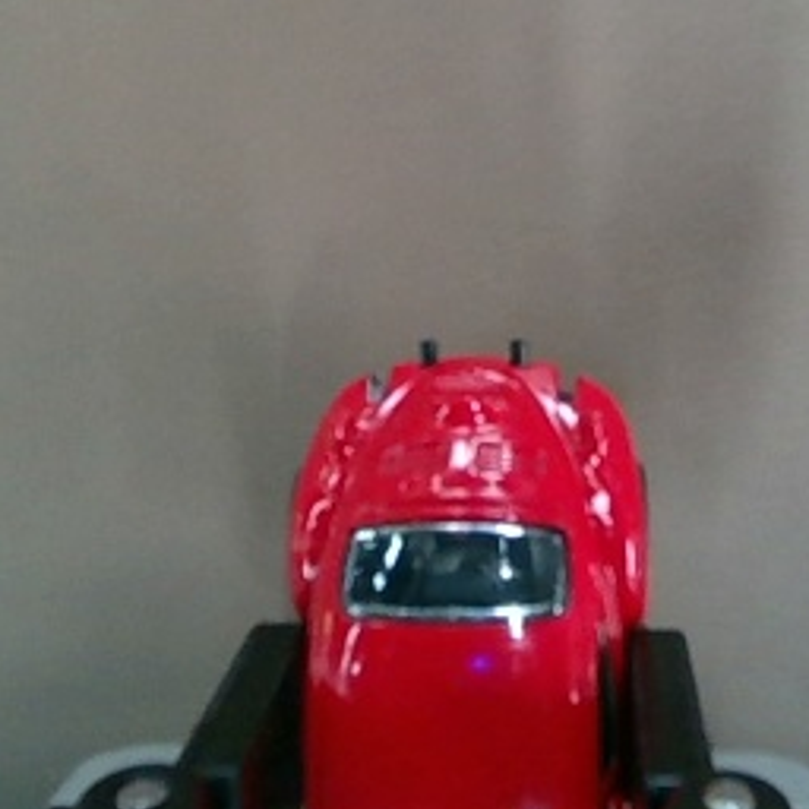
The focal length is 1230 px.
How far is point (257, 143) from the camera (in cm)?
17.6
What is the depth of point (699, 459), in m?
0.180
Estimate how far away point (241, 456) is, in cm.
18.1
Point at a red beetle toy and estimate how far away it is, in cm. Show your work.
Location: (472, 709)
Opposite edges: (303, 679), (632, 671)
Span in pixels = √((632 − 303)² + (679 − 671)²) = 329 px
Real span ≈ 3.9 cm
Distance = focal length × real span ÷ span in pixels = 1230 × 3.9 ÷ 329 = 14.6 cm
